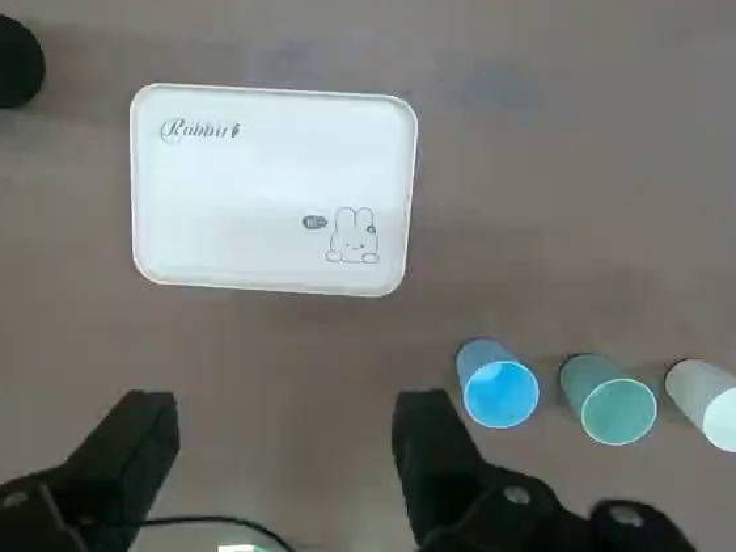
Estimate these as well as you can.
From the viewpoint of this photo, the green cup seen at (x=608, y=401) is 56 centimetres away.
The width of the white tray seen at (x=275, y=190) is 31 centimetres.
